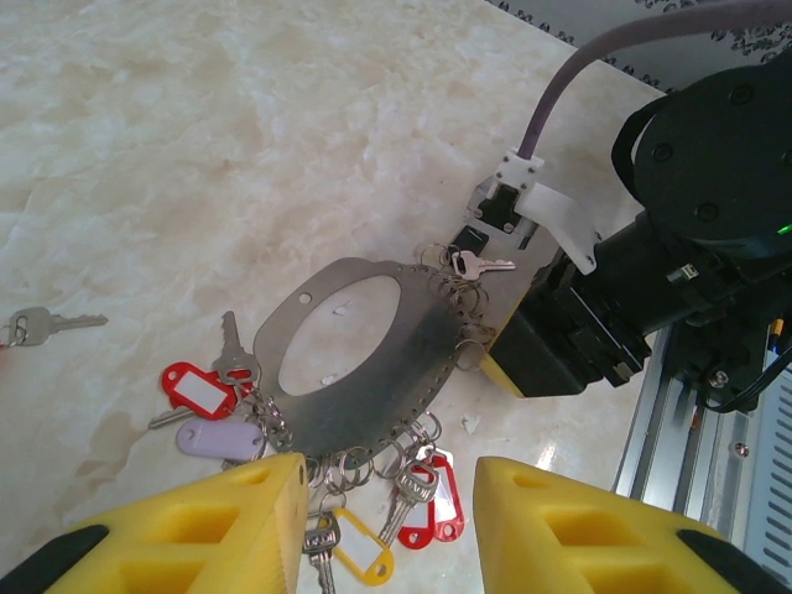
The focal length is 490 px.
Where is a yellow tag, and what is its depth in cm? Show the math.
Pixel: (361, 551)
Opposite edges: (343, 562), (373, 532)
Span in pixels = sqrt((373 - 343)**2 + (562 - 532)**2) = 42 px
Physical span ~ 2.2 cm
Depth = focal length * physical span / span in pixels = 490 * 2.2 / 42 = 25.7 cm
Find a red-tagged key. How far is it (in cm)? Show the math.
Pixel: (193, 389)
Opposite edges: (160, 378), (235, 404)
Span in pixels = sqrt((235 - 160)**2 + (404 - 378)**2) = 79 px
Physical span ~ 4.8 cm
Depth = focal length * physical span / span in pixels = 490 * 4.8 / 79 = 29.8 cm
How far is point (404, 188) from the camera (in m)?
0.405
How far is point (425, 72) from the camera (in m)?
0.482
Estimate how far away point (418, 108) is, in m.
0.456
